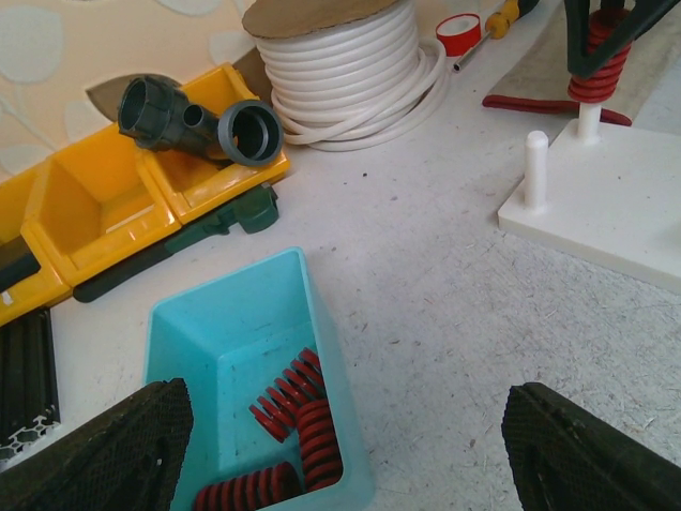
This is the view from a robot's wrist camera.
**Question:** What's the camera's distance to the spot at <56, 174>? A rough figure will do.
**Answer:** about 45 cm

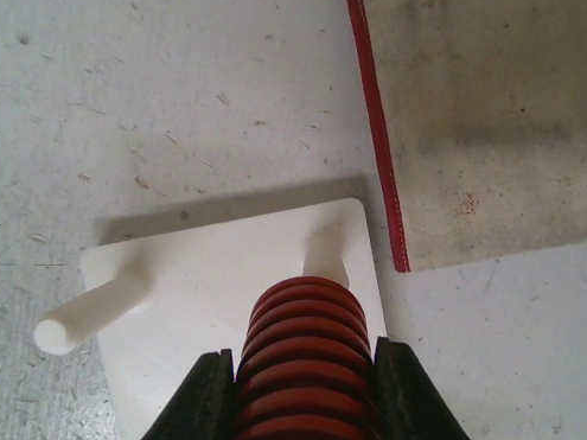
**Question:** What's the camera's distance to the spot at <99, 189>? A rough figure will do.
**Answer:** about 20 cm

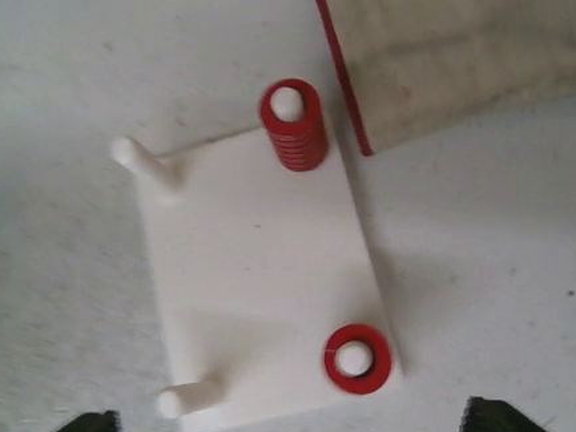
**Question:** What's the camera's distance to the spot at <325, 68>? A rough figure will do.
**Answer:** about 32 cm

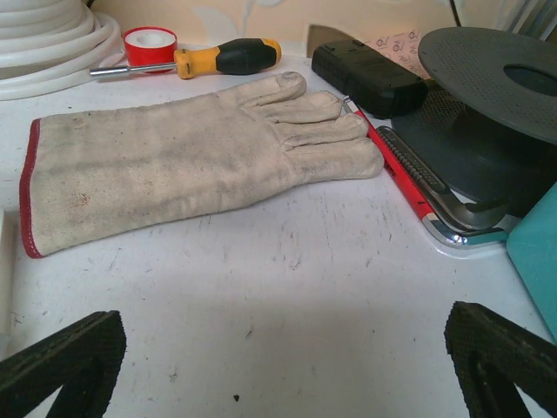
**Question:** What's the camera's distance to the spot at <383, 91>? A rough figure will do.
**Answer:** about 30 cm

